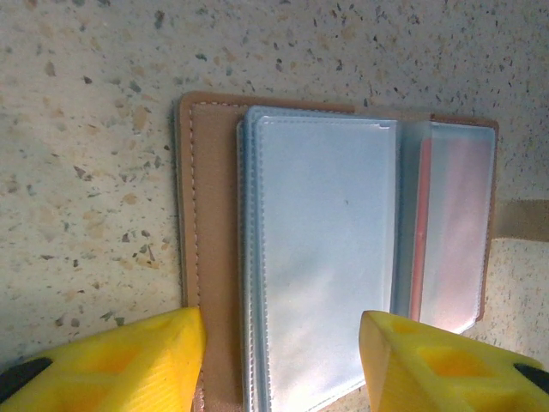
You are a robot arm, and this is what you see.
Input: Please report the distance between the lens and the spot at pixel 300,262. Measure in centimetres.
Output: 9.9 cm.
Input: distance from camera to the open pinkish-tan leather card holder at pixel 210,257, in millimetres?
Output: 91 mm.
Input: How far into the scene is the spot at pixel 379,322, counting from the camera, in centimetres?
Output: 8.0 cm.
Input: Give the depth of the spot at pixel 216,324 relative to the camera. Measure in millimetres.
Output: 95 mm.
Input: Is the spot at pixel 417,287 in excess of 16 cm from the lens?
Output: No.
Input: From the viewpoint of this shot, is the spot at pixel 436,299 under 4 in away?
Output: No.
